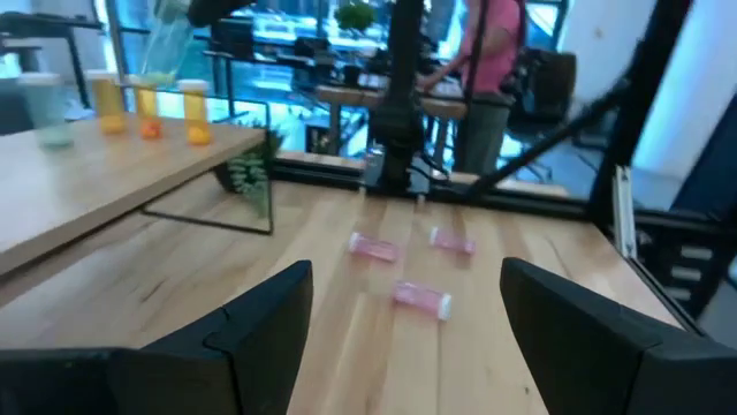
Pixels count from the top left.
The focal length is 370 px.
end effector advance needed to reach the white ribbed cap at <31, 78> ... 22.8 centimeters.
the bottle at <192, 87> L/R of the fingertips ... Left.
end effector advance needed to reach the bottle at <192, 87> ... 27.8 centimeters.
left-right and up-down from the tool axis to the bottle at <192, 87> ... 18.4 centimeters to the left, then 4.6 centimeters up.
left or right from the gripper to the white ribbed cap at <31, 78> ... Left.
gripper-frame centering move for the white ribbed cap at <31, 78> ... 29.3 centimeters to the left, then 5.4 centimeters up.
